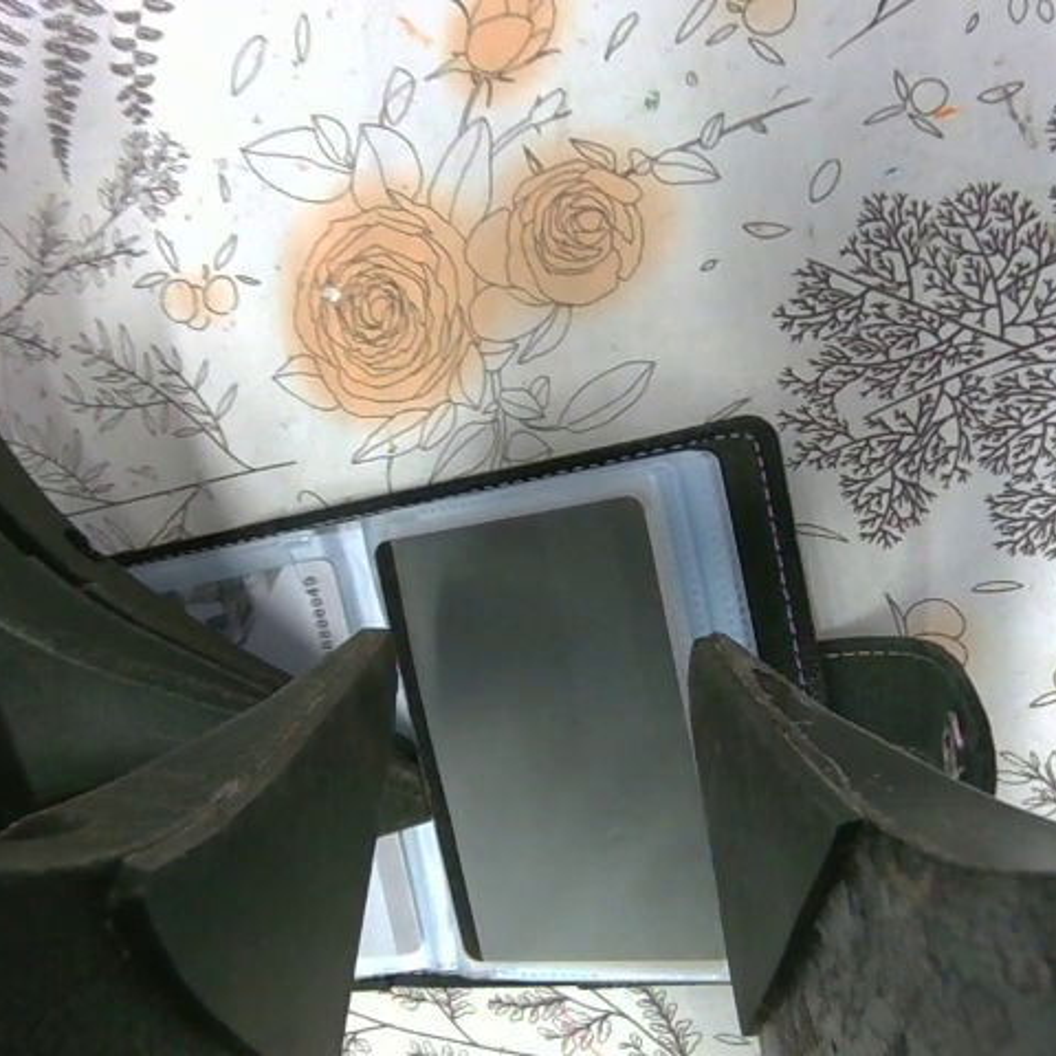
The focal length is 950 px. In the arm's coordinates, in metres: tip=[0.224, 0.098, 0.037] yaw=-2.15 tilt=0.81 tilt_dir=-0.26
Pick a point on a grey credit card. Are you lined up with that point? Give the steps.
Grey credit card: at (526, 610)
Going straight down, the gripper lands at: (587, 623)
Gap right in the picture: about -0.012 m
Gap up in the picture: about 0.002 m
Picture right, in the arm's axes = (cos(yaw), sin(yaw)) = (cos(-2.15), sin(-2.15)) = (-0.547, -0.837)
Picture up, in the arm's axes = (-sin(yaw), cos(yaw)) = (0.837, -0.547)
Move = gap right * picture right + gap up * picture up = -0.012 * (-0.547, -0.837) + 0.002 * (0.837, -0.547) = (0.008, 0.009) m
Target = tip + move = (0.224, 0.098) + (0.008, 0.009) = (0.232, 0.107) m
Length of the move = sqrt(0.008^2 + 0.009^2) = 0.012 m
Lined up (within 0.02 m)? 0.012 < 0.02, so yes
